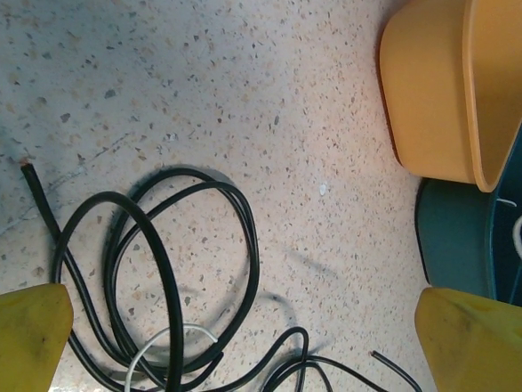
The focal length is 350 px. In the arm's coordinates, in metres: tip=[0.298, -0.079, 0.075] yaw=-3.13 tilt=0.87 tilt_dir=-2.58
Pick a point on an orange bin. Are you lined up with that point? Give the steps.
Orange bin: pixel (452, 46)
Going straight down, the gripper lands at: (129, 256)
Gap right in the picture ≈ 0.188 m
Gap up in the picture ≈ 0.109 m
Picture right, in the arm's axes = (cos(yaw), sin(yaw)) = (cos(-3.13), sin(-3.13)) = (-1.000, -0.012)
Picture up, in the arm's axes = (-sin(yaw), cos(yaw)) = (0.012, -1.000)
Move = gap right × picture right + gap up × picture up = 0.188 × (-1.000, -0.012) + 0.109 × (0.012, -1.000) = (-0.187, -0.111) m
Goal = tip + move = (0.298, -0.079) + (-0.187, -0.111) = (0.111, -0.190) m
Distance to move = √((-0.187)² + (-0.111)²) = 0.217 m
Lined up (within 0.02 m)? 0.217 ≥ 0.02, so no
